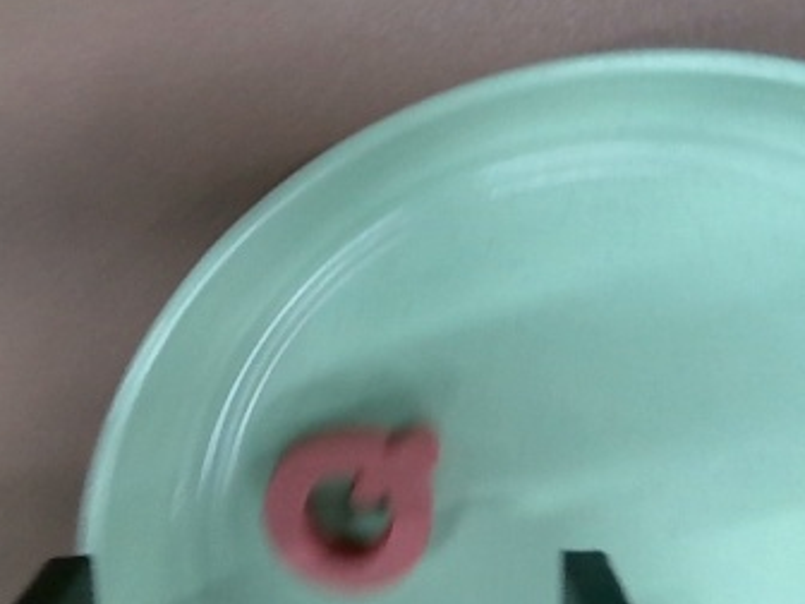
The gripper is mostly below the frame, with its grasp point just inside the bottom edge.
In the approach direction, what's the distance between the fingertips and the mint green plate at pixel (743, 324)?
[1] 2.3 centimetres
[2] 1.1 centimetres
[2] 1.1 centimetres
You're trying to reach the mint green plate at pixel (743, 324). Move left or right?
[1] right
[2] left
[1] right
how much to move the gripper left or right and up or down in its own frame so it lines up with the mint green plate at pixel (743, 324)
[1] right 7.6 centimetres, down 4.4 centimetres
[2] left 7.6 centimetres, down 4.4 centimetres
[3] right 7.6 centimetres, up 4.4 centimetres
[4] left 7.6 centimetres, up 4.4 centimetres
[3] right 7.6 centimetres, up 4.4 centimetres
